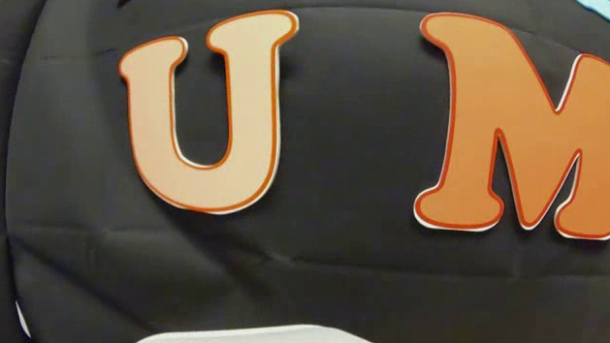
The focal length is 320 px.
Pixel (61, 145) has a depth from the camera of 0.465 m.
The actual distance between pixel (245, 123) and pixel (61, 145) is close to 0.388 m.
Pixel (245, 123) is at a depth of 0.410 m.
